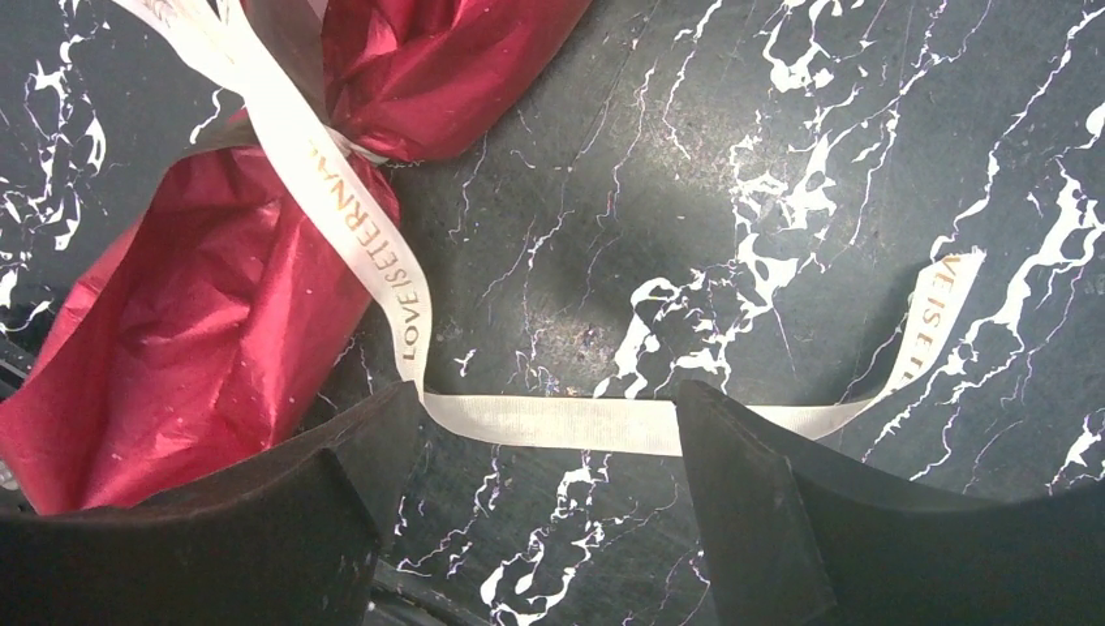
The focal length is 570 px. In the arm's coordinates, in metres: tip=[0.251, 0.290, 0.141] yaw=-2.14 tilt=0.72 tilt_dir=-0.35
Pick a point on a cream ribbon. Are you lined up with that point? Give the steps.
Cream ribbon: pixel (615, 424)
Where the gripper would land, going straight down: (583, 312)
Error right in the image ≈ 0.016 m
Error up in the image ≈ -0.055 m
Image right, in the arm's axes = (cos(yaw), sin(yaw)) = (cos(-2.14), sin(-2.14)) = (-0.539, -0.842)
Image up, in the arm's axes = (-sin(yaw), cos(yaw)) = (0.842, -0.539)
Move = error right * image right + error up * image up = 0.016 * (-0.539, -0.842) + (-0.055) * (0.842, -0.539) = (-0.055, 0.016) m
Goal = tip + move = (0.251, 0.290) + (-0.055, 0.016) = (0.196, 0.306) m
Distance to move = sqrt((-0.055)^2 + 0.016^2) = 0.057 m
Lined up (within 0.02 m)? 0.057 >= 0.02, so no
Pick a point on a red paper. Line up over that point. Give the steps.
Red paper: pixel (209, 316)
Where the gripper would land, going straight down: (583, 312)
Error right in the image ≈ -0.135 m
Error up in the image ≈ 0.007 m
Image right, in the arm's axes = (cos(yaw), sin(yaw)) = (cos(-2.14), sin(-2.14)) = (-0.539, -0.842)
Image up, in the arm's axes = (-sin(yaw), cos(yaw)) = (0.842, -0.539)
Move = error right * image right + error up * image up = -0.135 * (-0.539, -0.842) + 0.007 * (0.842, -0.539) = (0.079, 0.110) m
Goal = tip + move = (0.251, 0.290) + (0.079, 0.110) = (0.330, 0.400) m
Distance to move = sqrt(0.079^2 + 0.110^2) = 0.135 m
Lined up to begin with (within 0.02 m)? 0.135 >= 0.02, so no
